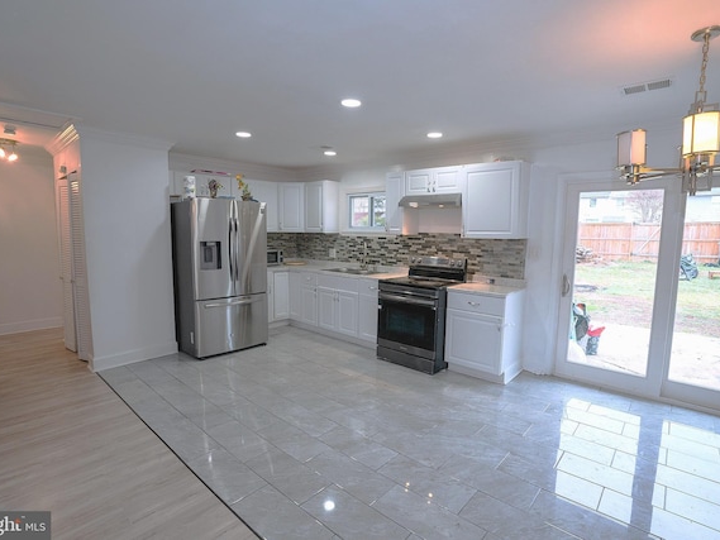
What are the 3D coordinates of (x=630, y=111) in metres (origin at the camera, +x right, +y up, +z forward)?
(2.13, 1.25, 2.99)

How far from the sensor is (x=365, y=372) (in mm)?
4074

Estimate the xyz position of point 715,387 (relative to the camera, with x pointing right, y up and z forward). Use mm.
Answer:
(3015, -998, 3198)

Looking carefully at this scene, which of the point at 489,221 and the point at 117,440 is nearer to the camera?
the point at 117,440

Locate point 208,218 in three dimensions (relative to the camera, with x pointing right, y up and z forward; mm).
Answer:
(-1680, 574, 4303)

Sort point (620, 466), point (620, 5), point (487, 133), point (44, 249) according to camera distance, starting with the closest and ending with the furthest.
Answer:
point (620, 5) < point (620, 466) < point (487, 133) < point (44, 249)

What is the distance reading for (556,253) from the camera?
3891mm

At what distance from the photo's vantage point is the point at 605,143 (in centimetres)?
352

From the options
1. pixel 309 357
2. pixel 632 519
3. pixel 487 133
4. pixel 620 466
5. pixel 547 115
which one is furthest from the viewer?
pixel 309 357

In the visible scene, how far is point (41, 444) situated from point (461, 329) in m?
3.53

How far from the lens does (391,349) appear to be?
4372 millimetres

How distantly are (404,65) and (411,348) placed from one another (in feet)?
9.30

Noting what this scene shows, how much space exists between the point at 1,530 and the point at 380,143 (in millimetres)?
4113

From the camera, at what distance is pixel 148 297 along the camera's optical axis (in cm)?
438

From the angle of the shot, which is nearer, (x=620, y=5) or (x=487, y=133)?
(x=620, y=5)

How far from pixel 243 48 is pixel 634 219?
3.58 m

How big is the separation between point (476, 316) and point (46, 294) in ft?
20.1

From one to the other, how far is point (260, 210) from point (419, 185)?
6.42ft

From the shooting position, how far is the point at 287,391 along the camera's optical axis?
3.56 metres

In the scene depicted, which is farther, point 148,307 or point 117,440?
point 148,307

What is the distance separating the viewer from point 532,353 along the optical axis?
410 centimetres

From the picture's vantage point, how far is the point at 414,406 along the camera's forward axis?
3280 mm

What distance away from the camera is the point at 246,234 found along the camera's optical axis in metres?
4.64
